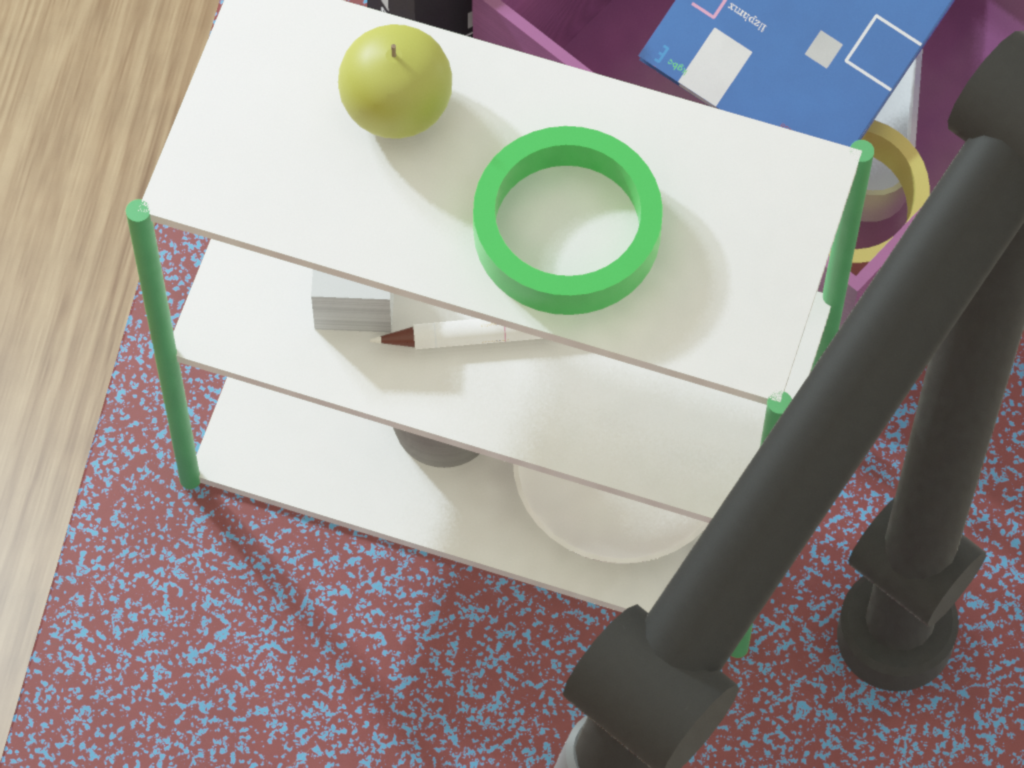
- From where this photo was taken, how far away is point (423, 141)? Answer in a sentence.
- Its depth is about 1.98 meters.
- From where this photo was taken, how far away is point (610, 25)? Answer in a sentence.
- Its depth is about 2.43 meters.
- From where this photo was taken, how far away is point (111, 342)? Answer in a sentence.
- Its depth is about 3.04 meters.
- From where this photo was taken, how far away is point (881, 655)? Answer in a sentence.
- Its depth is about 2.22 meters.
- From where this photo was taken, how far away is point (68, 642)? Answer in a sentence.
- Its depth is about 2.26 meters.
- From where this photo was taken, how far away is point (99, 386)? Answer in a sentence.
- Its depth is about 3.02 meters.
